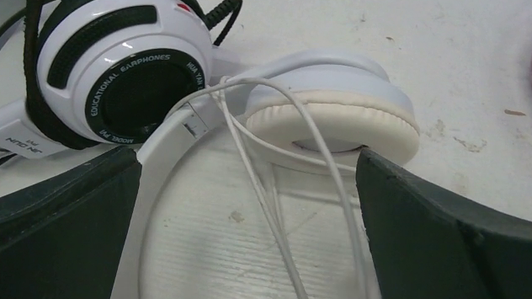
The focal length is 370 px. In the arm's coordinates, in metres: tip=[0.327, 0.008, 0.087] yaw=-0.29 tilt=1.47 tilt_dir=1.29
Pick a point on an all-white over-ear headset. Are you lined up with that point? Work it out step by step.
All-white over-ear headset: at (331, 104)
Going straight down, the gripper lands at: (255, 215)
Gap right in the image ≈ 0.038 m
Gap up in the image ≈ 0.025 m
Image right, in the arm's axes = (cos(yaw), sin(yaw)) = (cos(-0.29), sin(-0.29)) = (0.958, -0.286)
Image up, in the arm's axes = (-sin(yaw), cos(yaw)) = (0.286, 0.958)
Move = gap right * image right + gap up * image up = 0.038 * (0.958, -0.286) + 0.025 * (0.286, 0.958) = (0.044, 0.013) m
New position = tip + move = (0.327, 0.008) + (0.044, 0.013) = (0.371, 0.021) m
Length of the move = sqrt(0.044^2 + 0.013^2) = 0.046 m
Lined up (within 0.02 m)? 0.046 >= 0.02, so no
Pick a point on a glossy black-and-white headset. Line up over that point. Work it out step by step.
Glossy black-and-white headset: at (112, 66)
Going straight down, the gripper lands at: (255, 215)
Gap right in the image ≈ -0.063 m
Gap up in the image ≈ 0.044 m
Image right, in the arm's axes = (cos(yaw), sin(yaw)) = (cos(-0.29), sin(-0.29)) = (0.958, -0.286)
Image up, in the arm's axes = (-sin(yaw), cos(yaw)) = (0.286, 0.958)
Move = gap right * image right + gap up * image up = -0.063 * (0.958, -0.286) + 0.044 * (0.286, 0.958) = (-0.048, 0.060) m
New position = tip + move = (0.327, 0.008) + (-0.048, 0.060) = (0.279, 0.068) m
Length of the move = sqrt((-0.048)^2 + 0.060^2) = 0.077 m
Lined up before the move (within 0.02 m)? 0.077 >= 0.02, so no
